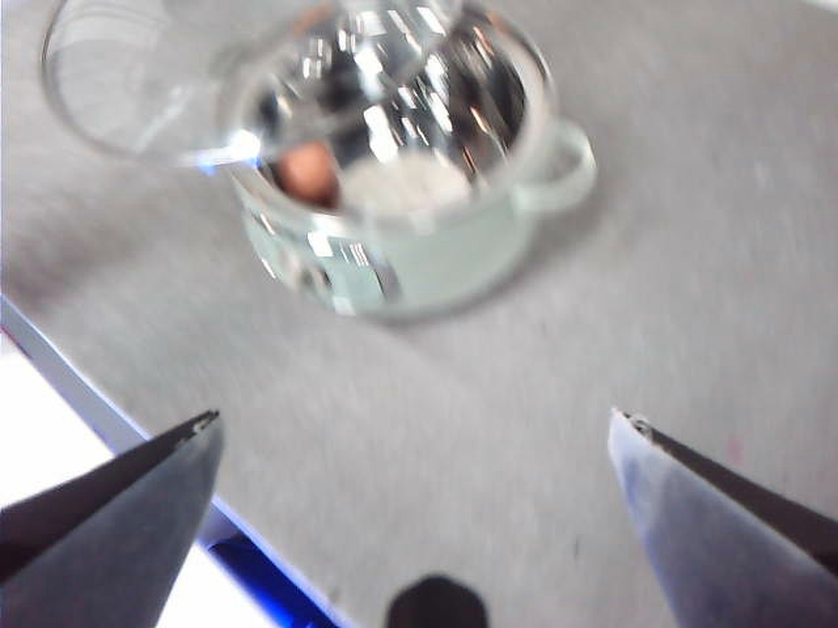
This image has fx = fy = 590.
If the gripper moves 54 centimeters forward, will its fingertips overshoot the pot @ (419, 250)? Yes
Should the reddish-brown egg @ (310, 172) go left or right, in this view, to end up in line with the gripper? Right
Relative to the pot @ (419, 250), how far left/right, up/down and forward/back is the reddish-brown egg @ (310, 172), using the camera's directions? 8.5 centimeters left, then 6.8 centimeters up, then 7.4 centimeters forward
